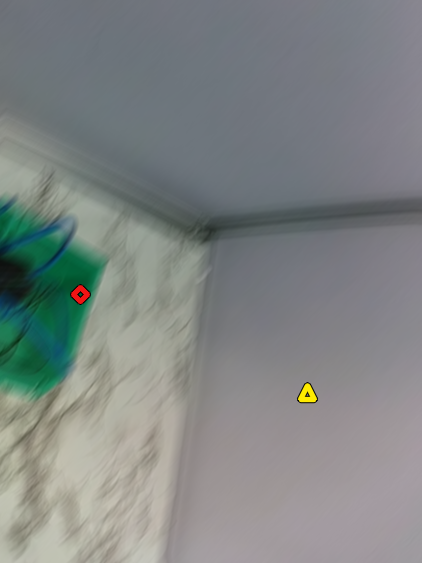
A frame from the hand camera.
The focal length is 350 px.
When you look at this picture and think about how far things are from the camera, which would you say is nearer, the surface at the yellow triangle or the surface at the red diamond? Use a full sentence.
Of the surface at the yellow triangle and the surface at the red diamond, nearest the camera position is the surface at the red diamond.
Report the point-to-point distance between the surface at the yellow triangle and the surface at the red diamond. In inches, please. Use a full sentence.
distance from the surface at the yellow triangle to the surface at the red diamond is roughly 14.9 inches
